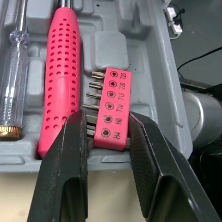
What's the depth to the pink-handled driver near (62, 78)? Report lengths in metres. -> 0.100 m, roughly.
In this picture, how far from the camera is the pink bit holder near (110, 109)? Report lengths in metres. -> 0.095 m from the camera.
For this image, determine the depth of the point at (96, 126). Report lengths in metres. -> About 0.090 m from the camera.
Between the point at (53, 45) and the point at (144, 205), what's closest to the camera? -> The point at (144, 205), I think.
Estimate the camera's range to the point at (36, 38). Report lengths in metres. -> About 0.122 m.
